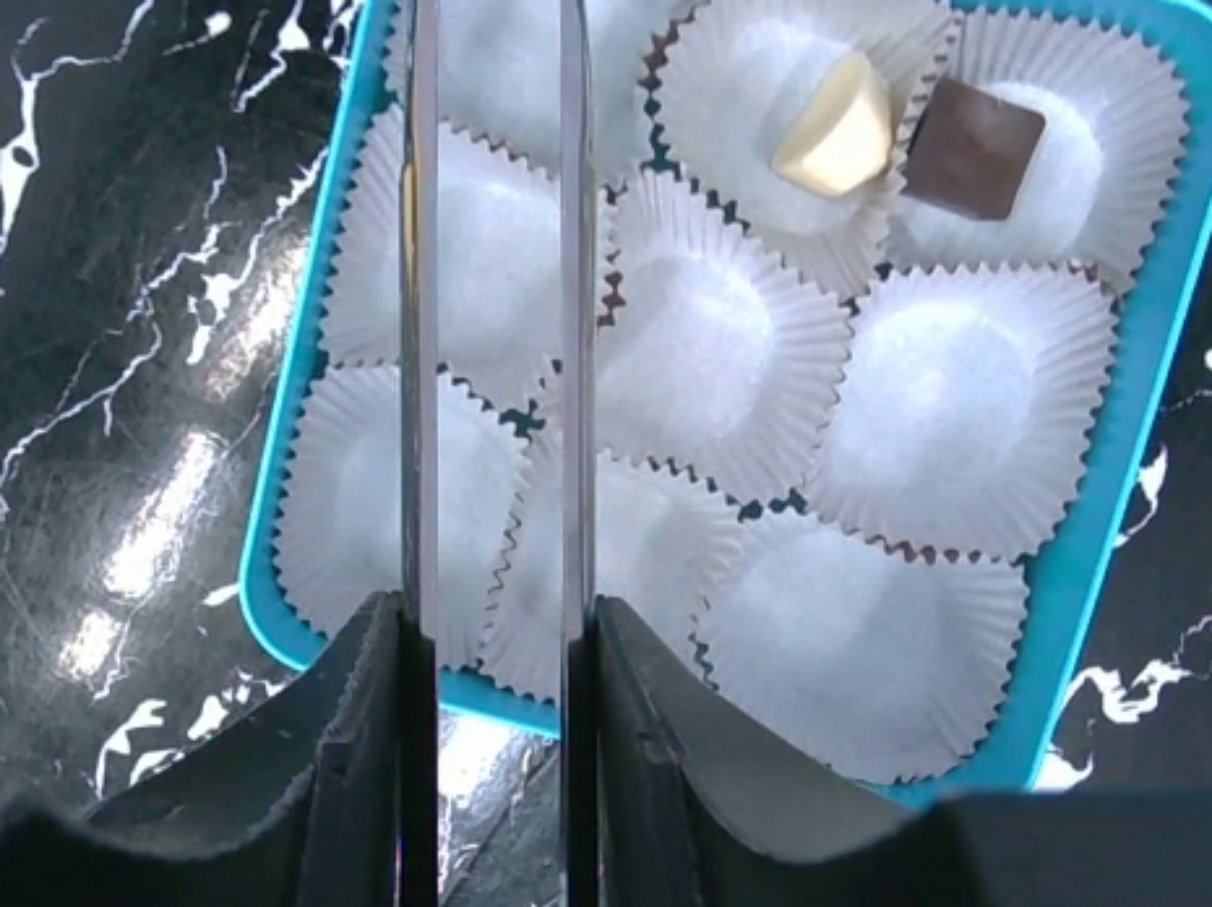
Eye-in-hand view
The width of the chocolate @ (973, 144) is 2.9 cm.
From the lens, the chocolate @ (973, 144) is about 24.0 cm away.
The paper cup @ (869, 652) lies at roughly 25.8 cm from the camera.
